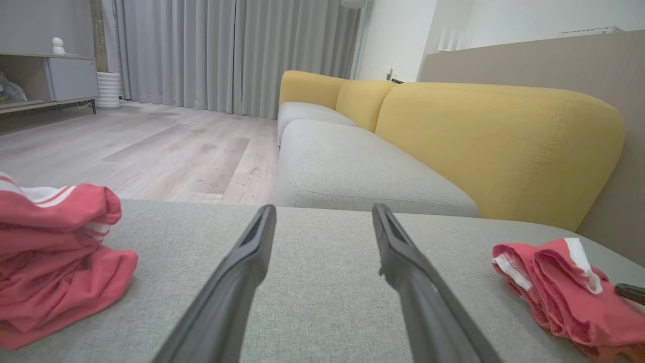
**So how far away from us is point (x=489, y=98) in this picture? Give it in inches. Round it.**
Approximately 32 in.

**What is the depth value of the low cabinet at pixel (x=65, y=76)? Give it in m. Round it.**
Looks like 1.83 m.

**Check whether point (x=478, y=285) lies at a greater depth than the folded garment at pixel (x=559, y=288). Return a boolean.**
True

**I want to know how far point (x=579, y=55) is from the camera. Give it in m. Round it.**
0.78 m from the camera.

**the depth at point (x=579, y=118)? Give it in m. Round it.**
Depth: 0.58 m.

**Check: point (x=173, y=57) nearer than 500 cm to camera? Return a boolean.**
True

